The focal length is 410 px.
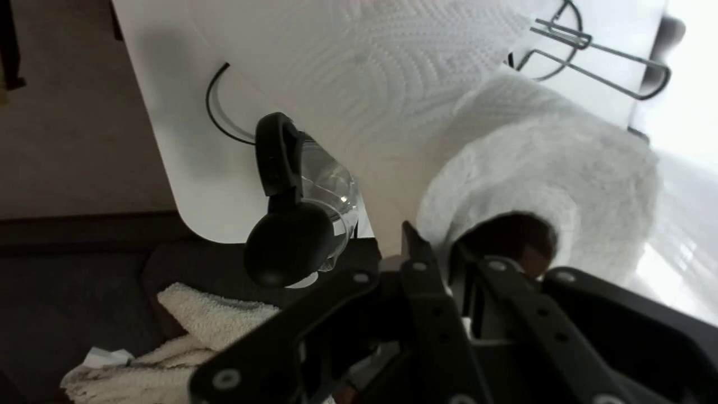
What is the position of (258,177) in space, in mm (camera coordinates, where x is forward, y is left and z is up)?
(727, 183, 49)

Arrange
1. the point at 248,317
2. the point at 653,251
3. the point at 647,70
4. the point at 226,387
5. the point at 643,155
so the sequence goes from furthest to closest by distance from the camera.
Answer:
the point at 248,317
the point at 653,251
the point at 647,70
the point at 643,155
the point at 226,387

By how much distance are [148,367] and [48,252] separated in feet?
1.649

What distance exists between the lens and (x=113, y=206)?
5.213 feet

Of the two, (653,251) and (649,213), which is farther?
(653,251)

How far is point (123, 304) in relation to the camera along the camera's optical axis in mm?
1285

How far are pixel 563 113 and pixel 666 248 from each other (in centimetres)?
73.1

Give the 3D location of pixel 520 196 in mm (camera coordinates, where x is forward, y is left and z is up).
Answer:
(144, -56, 3)

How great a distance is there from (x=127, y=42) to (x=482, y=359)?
0.693 m

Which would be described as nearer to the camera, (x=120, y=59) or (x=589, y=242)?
(x=589, y=242)

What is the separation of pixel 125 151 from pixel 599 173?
1639 mm

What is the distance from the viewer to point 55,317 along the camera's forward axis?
1.303 m

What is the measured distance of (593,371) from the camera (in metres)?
0.076

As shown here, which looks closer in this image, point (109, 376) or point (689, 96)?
point (689, 96)

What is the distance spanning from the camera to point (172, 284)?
1235 mm

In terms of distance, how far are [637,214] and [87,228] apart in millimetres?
1717

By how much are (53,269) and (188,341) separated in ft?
1.540

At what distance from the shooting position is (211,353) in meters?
1.317

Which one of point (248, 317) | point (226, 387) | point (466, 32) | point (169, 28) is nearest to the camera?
point (226, 387)

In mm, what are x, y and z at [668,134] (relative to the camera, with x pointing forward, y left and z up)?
(696, -519, 118)

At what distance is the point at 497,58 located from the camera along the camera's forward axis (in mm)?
159

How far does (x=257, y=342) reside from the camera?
9.4 centimetres

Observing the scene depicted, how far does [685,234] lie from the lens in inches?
26.78
